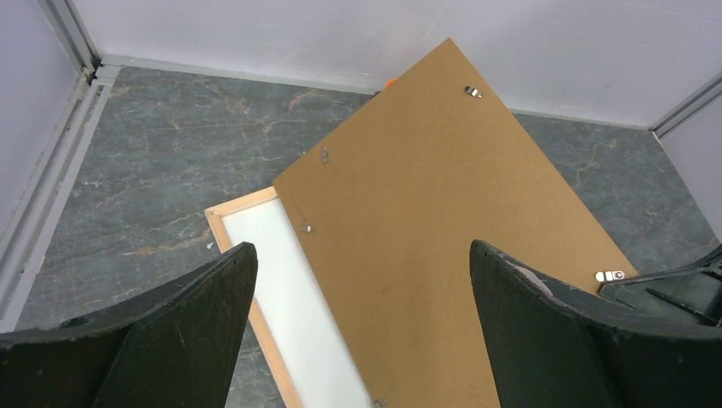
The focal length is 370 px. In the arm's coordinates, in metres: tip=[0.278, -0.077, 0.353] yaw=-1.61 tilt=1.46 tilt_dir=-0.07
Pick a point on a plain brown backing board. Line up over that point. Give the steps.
Plain brown backing board: at (429, 178)
Spot straight below the gripper: (304, 375)
Gap right in the picture ≈ 0.114 m
Gap up in the picture ≈ 0.186 m
Picture right, in the arm's axes = (cos(yaw), sin(yaw)) = (cos(-1.61), sin(-1.61)) = (-0.039, -0.999)
Picture up, in the arm's axes = (-sin(yaw), cos(yaw)) = (0.999, -0.039)
Move = gap right · picture right + gap up · picture up = 0.114 · (-0.039, -0.999) + 0.186 · (0.999, -0.039) = (0.181, -0.121) m
Goal = tip + move = (0.278, -0.077) + (0.181, -0.121) = (0.459, -0.198) m
Distance to move = √(0.181² + (-0.121)²) = 0.218 m
Lined up before the move (within 0.02 m)? 0.218 ≥ 0.02, so no
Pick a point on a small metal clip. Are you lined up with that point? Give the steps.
Small metal clip: at (612, 275)
Spot straight below the gripper: (304, 375)
Gap right in the picture ≈ 0.258 m
Gap up in the picture ≈ 0.058 m
Picture right, in the arm's axes = (cos(yaw), sin(yaw)) = (cos(-1.61), sin(-1.61)) = (-0.039, -0.999)
Picture up, in the arm's axes = (-sin(yaw), cos(yaw)) = (0.999, -0.039)
Move = gap right · picture right + gap up · picture up = 0.258 · (-0.039, -0.999) + 0.058 · (0.999, -0.039) = (0.048, -0.260) m
Goal = tip + move = (0.278, -0.077) + (0.048, -0.260) = (0.326, -0.337) m
Distance to move = √(0.048² + (-0.260)²) = 0.264 m
Lined up (within 0.02 m)? 0.264 ≥ 0.02, so no
